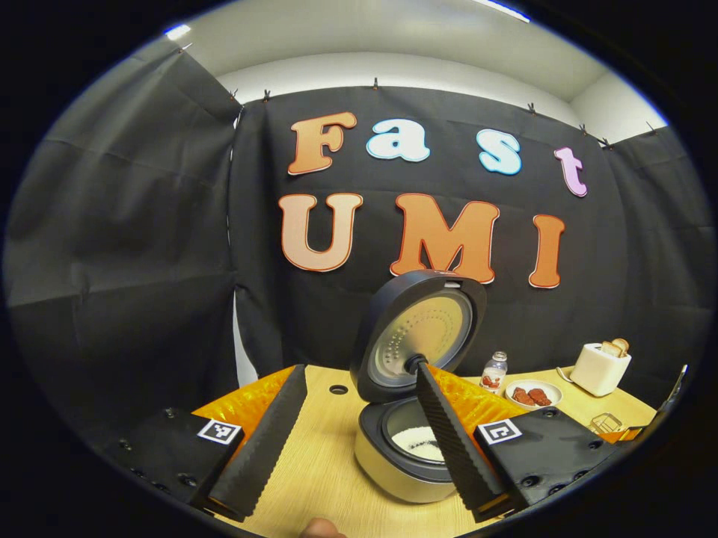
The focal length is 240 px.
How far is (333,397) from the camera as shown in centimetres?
61.0

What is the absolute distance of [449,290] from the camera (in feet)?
1.012

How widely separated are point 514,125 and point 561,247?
614mm

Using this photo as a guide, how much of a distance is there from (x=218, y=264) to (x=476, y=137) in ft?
3.847

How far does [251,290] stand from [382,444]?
0.885 metres

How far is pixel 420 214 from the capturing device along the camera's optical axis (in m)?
0.746

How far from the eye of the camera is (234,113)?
2.799ft

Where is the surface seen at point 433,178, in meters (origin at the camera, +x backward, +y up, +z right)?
(-0.748, 0.355, 0.258)

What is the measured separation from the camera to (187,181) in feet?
2.142

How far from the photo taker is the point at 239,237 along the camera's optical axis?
91.8 centimetres

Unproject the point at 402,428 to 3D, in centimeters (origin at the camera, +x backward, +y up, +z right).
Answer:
(-33.8, -32.8, 7.9)

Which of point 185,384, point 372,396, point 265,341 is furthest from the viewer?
point 265,341

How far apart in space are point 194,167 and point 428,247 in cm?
93.1

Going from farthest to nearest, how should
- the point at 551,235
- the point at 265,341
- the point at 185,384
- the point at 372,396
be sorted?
the point at 265,341
the point at 551,235
the point at 185,384
the point at 372,396

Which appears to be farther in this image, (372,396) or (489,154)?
(489,154)

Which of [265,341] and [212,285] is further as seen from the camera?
[265,341]

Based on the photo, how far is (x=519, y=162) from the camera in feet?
2.238

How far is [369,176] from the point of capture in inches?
30.97

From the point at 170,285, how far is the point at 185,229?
22.8 cm

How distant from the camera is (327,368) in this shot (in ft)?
2.697

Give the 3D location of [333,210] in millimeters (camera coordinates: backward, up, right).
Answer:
(-810, 233, -87)

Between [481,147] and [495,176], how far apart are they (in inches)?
5.75
